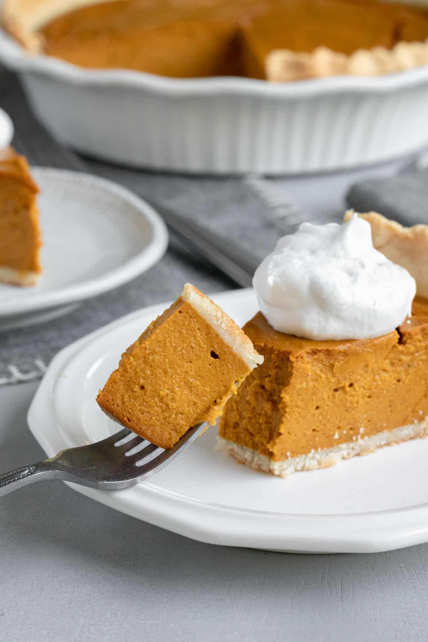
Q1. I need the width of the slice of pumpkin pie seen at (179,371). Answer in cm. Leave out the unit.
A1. 3.0

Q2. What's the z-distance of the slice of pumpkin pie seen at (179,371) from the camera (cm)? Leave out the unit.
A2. 31.5

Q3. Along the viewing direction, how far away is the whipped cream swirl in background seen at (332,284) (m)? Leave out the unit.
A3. 0.322

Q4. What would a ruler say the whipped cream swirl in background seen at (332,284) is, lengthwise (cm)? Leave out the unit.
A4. 4.6

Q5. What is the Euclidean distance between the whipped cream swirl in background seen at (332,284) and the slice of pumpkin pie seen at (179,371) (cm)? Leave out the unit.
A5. 4.9

